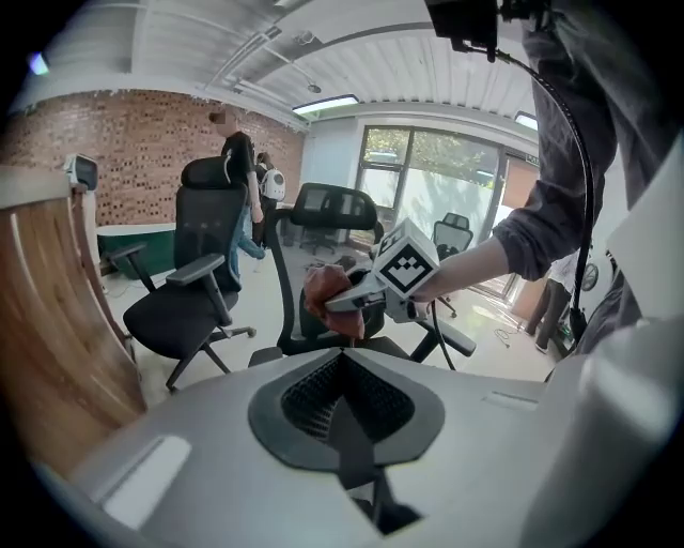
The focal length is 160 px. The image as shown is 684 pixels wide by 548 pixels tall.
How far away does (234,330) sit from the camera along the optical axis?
0.908 metres

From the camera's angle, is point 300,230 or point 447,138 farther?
point 447,138

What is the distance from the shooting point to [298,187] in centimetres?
357.5

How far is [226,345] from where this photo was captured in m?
0.899

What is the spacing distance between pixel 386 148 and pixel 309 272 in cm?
363.7

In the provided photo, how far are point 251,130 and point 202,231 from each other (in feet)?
9.599

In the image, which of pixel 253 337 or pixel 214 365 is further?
pixel 253 337

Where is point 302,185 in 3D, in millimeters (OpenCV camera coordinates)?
(-140, -301, 536)

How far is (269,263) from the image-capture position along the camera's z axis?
219.2cm

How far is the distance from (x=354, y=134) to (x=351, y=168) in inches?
30.72

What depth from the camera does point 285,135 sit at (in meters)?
2.788

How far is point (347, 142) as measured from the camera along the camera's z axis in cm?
288.5

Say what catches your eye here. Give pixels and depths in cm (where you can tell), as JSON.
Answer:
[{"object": "person", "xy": [238, 153]}, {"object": "cloth", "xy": [324, 292], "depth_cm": 27.2}]

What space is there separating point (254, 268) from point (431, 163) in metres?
3.498

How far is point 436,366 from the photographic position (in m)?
1.018

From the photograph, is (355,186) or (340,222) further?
(355,186)

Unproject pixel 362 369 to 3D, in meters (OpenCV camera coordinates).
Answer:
(0.012, 0.057, 0.081)

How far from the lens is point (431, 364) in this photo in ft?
3.399
